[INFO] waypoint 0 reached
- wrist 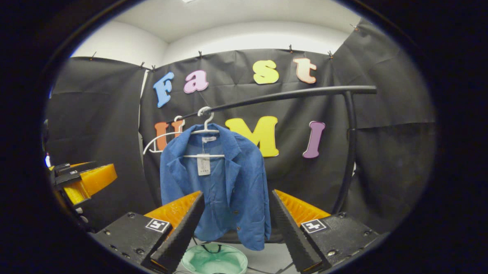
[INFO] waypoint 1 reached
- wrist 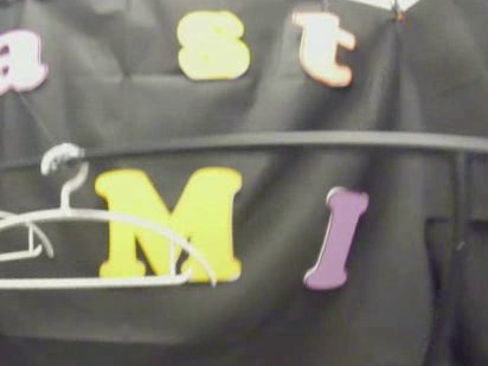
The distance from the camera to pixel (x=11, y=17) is 90.4 cm.
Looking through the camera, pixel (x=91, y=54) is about 95.4 cm away.
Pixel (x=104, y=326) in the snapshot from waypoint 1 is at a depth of 83.6 cm.
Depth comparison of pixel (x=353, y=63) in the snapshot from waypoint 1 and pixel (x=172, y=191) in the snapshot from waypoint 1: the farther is pixel (x=353, y=63) in the snapshot from waypoint 1.
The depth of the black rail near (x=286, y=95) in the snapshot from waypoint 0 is 27.3 cm.
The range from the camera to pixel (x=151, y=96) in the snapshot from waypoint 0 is 97.5 cm.
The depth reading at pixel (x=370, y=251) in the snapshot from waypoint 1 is 101.8 cm.
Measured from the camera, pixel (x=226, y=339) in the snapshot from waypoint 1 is 90.5 cm away.
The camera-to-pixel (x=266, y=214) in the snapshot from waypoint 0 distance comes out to 42.8 cm.
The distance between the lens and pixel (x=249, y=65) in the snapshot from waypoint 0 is 92.7 cm.
